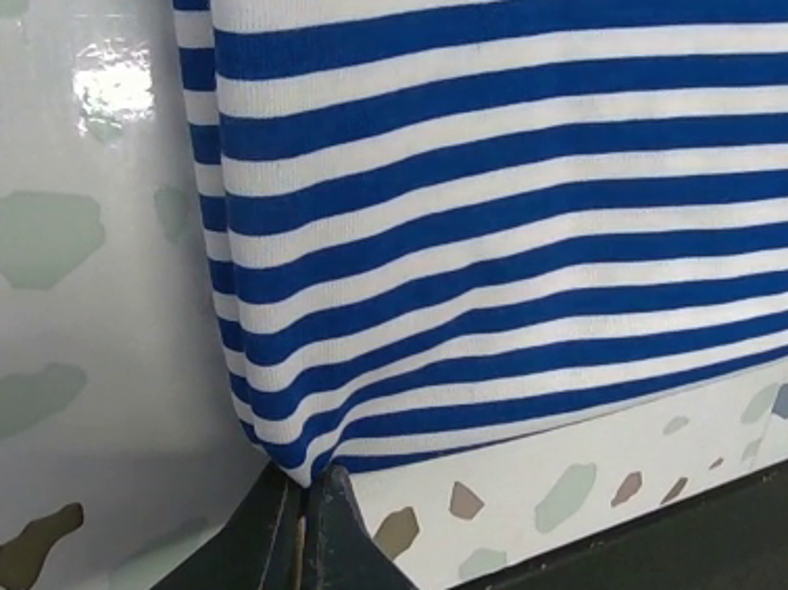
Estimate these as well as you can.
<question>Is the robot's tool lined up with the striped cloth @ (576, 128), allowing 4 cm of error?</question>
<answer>Nope.</answer>
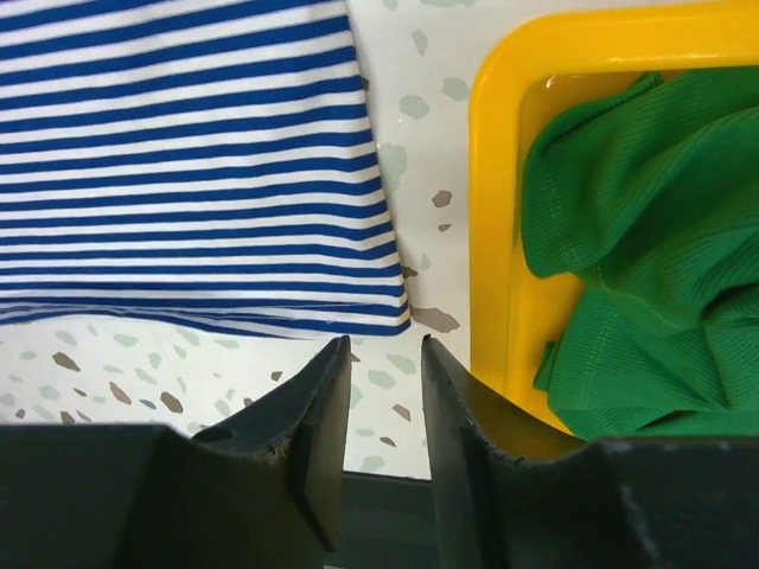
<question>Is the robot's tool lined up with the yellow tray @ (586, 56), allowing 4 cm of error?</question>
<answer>Nope.</answer>
